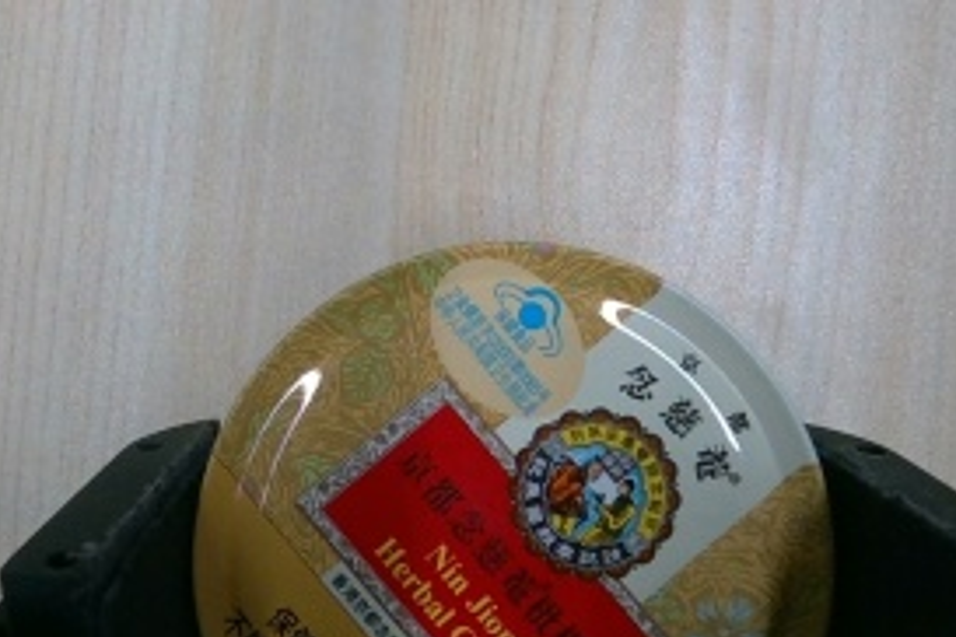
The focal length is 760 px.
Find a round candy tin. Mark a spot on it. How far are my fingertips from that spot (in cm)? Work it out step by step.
Where the fingertips would meet: at (499, 463), depth ≈ 11.2 cm
Round candy tin: at (516, 551), depth ≈ 7.2 cm
Ahead = object depth - fingertip depth = 7.2 - 11.2 = -4.0 cm
Right of the fingertips ≈ -0.2 cm
Down from the fingertips ≈ 0.6 cm
Distance = √(ahead² + right² + down²) = √((-4.0)² + (-0.2)² + 0.6²) = 4.0 cm
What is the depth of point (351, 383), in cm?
7.2
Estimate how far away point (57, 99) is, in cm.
10.9
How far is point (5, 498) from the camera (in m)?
0.107
